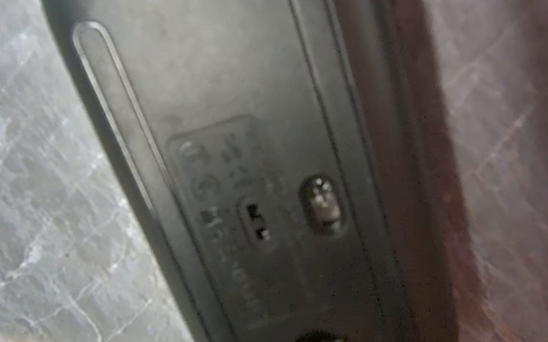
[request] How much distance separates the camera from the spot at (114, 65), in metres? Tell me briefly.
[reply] The depth of the spot at (114, 65) is 0.075 metres.
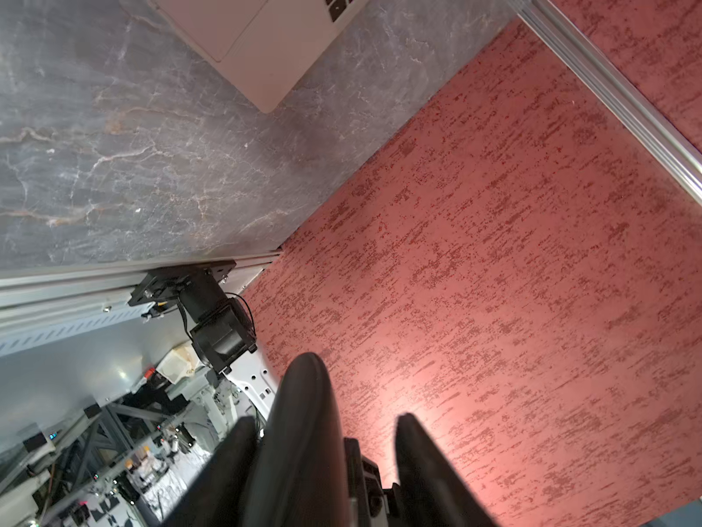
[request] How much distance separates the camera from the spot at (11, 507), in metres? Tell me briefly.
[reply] The depth of the spot at (11, 507) is 0.644 metres.
